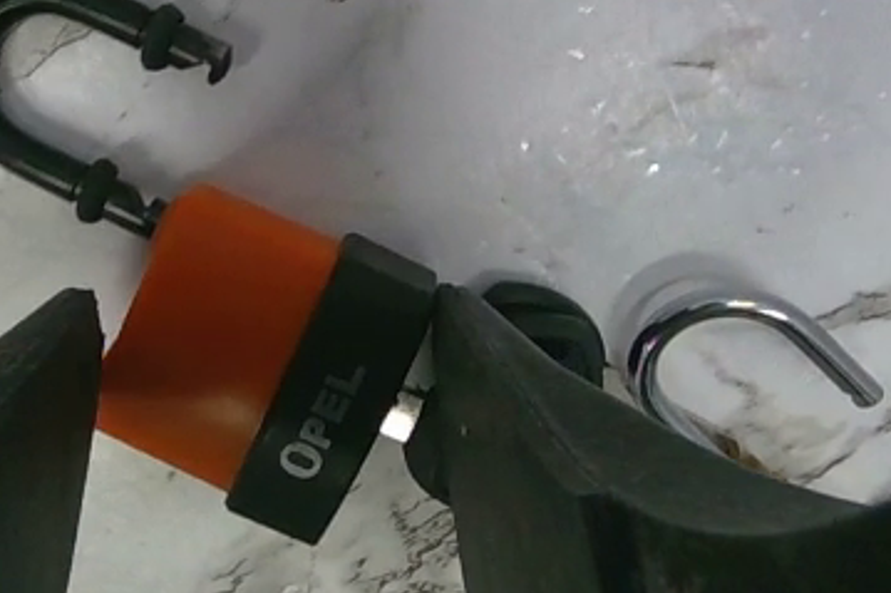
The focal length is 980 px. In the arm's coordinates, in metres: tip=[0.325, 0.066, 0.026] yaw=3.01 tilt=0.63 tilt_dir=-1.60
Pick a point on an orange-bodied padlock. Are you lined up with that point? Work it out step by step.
Orange-bodied padlock: pixel (259, 361)
Spot straight below the gripper: (267, 315)
Offset right in the image ≈ 0.001 m
Offset up in the image ≈ -0.004 m
Image right, in the arm's axes = (cos(yaw), sin(yaw)) = (cos(3.01), sin(3.01)) = (-0.991, 0.131)
Image up, in the arm's axes = (-sin(yaw), cos(yaw)) = (-0.131, -0.991)
Move = offset right × image right + offset up × image up = 0.001 × (-0.991, 0.131) + (-0.004) × (-0.131, -0.991) = (0.000, 0.004) m
Goal = tip + move = (0.325, 0.066) + (0.000, 0.004) = (0.325, 0.070) m
Length of the move = √(0.000² + 0.004²) = 0.004 m
Lined up (within 0.02 m)? 0.004 < 0.02, so yes
